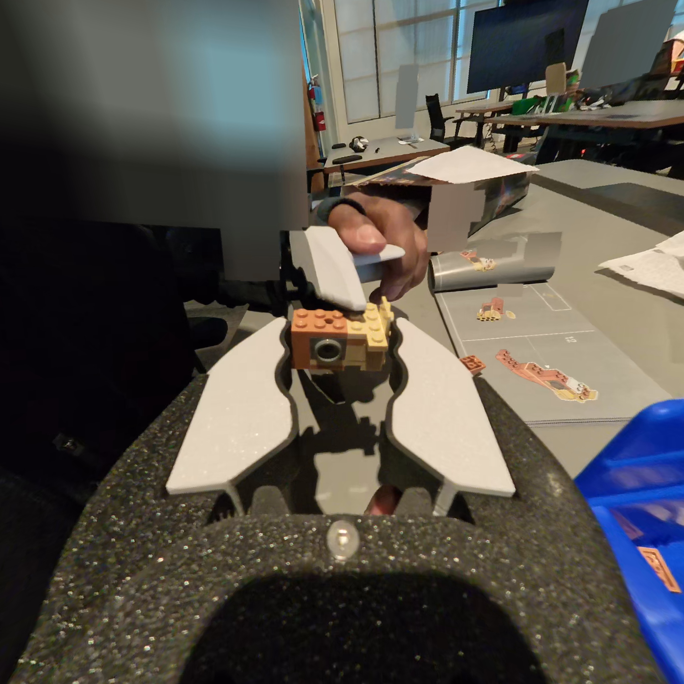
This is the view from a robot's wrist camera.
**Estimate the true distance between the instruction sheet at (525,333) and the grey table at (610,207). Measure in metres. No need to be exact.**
0.41 metres

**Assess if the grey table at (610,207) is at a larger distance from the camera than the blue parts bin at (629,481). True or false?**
true

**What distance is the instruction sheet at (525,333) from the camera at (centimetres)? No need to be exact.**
27 centimetres

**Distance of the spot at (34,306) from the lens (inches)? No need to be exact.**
7 inches

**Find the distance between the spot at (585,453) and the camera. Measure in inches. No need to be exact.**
7 inches

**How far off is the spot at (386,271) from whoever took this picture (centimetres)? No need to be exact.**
19 centimetres

